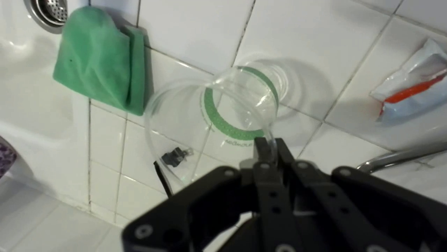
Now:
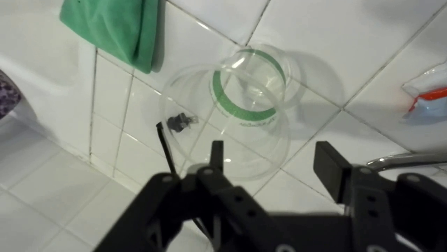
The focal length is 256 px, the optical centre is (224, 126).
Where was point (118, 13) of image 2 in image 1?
[109, 66]
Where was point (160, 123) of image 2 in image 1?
[156, 160]
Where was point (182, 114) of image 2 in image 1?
[177, 148]
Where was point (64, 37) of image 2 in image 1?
[57, 93]
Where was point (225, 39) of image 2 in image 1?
[208, 75]
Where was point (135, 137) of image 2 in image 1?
[134, 178]
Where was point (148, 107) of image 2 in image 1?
[144, 147]
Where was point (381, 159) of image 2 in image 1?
[367, 162]
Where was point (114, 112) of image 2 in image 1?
[111, 156]
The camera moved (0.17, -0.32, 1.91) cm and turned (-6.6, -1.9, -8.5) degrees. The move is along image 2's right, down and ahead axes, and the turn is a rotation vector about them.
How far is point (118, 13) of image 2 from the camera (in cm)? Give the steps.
Match in image 1: (109, 66)
Lens distortion: small
Without the rotation = (109, 66) rotated by (6.6, 1.9, 8.5) degrees = (127, 19)
Parallax in x = 127 - 118 = 9 px, too small to triangulate
Depth ≈ 25.1 cm
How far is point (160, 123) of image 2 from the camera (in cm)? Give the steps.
Match in image 1: (156, 160)
Lens distortion: small
Without the rotation = (156, 160) rotated by (6.6, 1.9, 8.5) degrees = (163, 121)
Parallax in x = 163 - 160 = 3 px, too small to triangulate
Depth ≈ 34.8 cm
